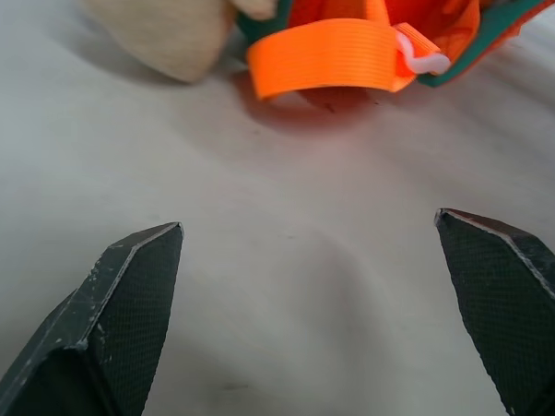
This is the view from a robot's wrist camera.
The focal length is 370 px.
Give me the depth of the spot at column 237, row 369.
A) 161 mm
B) 99 mm
C) 37 mm
D) 61 mm

B) 99 mm

Depth estimate for the spot at column 333, row 101, please.
A) 201 mm
B) 304 mm
C) 133 mm
D) 88 mm

A) 201 mm

Does the spot at column 200, row 354 appear closer to the camera than the spot at column 282, row 139 in this picture?
A) No
B) Yes

B) Yes

Please give distance of the spot at column 237, row 369 from the spot at column 289, row 368. Report lengths in mm.

16 mm

How far does the spot at column 289, row 368 lie from the point of view of this shot?
A) 50 mm
B) 104 mm
C) 218 mm

B) 104 mm

in the picture how much farther away the spot at column 101, row 74 is than the spot at column 260, row 385
A) 123 mm
B) 63 mm

B) 63 mm

Taking depth into account, what's the distance between the spot at column 101, row 74 and the spot at column 333, row 101?
A) 116 mm
B) 237 mm

A) 116 mm

